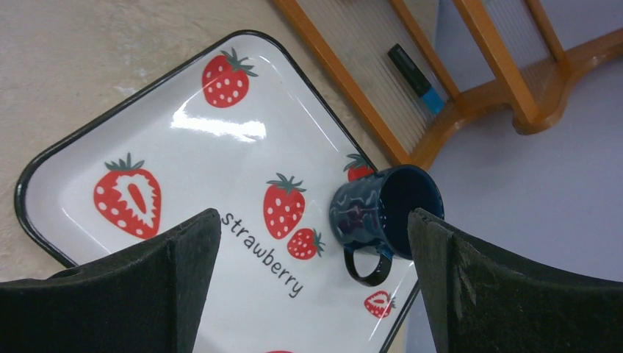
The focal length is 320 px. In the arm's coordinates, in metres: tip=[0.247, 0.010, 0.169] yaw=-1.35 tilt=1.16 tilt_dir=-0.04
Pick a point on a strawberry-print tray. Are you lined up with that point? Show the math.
Strawberry-print tray: at (228, 140)
Going straight down, the gripper lands at: (221, 228)
Error right in the picture ~ 0.000 m
Error up in the picture ~ 0.082 m
Picture right, in the arm's axes = (cos(yaw), sin(yaw)) = (cos(-1.35), sin(-1.35)) = (0.219, -0.976)
Picture up, in the arm's axes = (-sin(yaw), cos(yaw)) = (0.976, 0.219)
Move = error right * picture right + error up * picture up = 0.000 * (0.219, -0.976) + 0.082 * (0.976, 0.219) = (0.080, 0.018) m
New position = tip + move = (0.247, 0.010) + (0.080, 0.018) = (0.327, 0.028) m
Distance to move = sqrt(0.080**2 + 0.018**2) = 0.082 m
Lined up (within 0.02 m)? 0.082 >= 0.02, so no
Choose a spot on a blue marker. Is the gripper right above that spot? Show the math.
Blue marker: at (413, 76)
Going straight down, the gripper lands at: (221, 228)
Error right in the picture ~ 0.228 m
Error up in the picture ~ 0.200 m
Picture right, in the arm's axes = (cos(yaw), sin(yaw)) = (cos(-1.35), sin(-1.35)) = (0.219, -0.976)
Picture up, in the arm's axes = (-sin(yaw), cos(yaw)) = (0.976, 0.219)
Move = error right * picture right + error up * picture up = 0.228 * (0.219, -0.976) + 0.200 * (0.976, 0.219) = (0.245, -0.179) m
New position = tip + move = (0.247, 0.010) + (0.245, -0.179) = (0.492, -0.169) m
Distance to move = sqrt(0.245**2 + (-0.179)**2) = 0.303 m
Lined up (within 0.02 m)? 0.303 >= 0.02, so no
